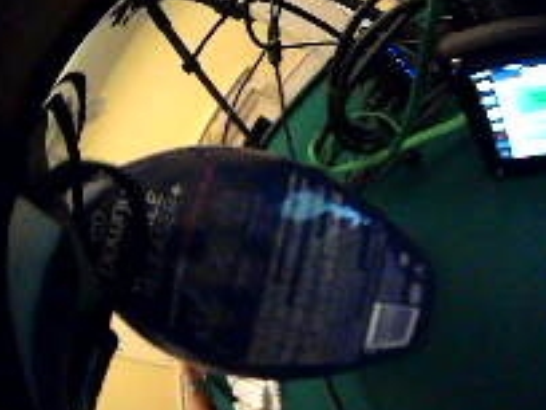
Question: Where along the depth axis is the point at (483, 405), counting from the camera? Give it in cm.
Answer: Around 4.3 cm.

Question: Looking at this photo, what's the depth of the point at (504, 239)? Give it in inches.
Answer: Around 3.1 in.

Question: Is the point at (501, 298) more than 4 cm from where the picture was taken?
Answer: Yes.

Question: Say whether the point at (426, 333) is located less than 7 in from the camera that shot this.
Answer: Yes.

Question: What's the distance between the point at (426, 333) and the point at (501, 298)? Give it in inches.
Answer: Around 2.3 in.

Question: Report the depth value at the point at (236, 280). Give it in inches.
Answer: Around 3.0 in.

